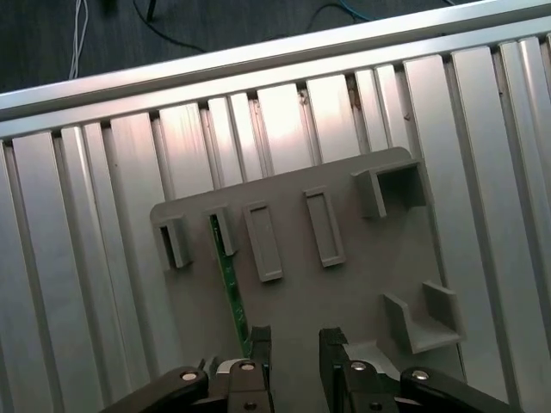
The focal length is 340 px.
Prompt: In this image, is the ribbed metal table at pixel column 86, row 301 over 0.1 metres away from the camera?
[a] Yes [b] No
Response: a

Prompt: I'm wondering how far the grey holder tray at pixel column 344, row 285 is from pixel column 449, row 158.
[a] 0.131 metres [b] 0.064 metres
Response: a

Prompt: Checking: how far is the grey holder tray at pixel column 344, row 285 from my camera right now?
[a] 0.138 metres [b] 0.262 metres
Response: b

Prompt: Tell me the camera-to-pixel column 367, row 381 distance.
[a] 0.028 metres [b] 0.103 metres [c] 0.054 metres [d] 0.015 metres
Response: b

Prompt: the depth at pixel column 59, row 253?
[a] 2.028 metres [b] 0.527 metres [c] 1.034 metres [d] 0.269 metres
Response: d

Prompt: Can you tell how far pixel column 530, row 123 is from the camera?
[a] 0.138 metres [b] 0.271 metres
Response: b

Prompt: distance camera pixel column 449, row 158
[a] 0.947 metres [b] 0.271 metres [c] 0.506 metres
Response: b

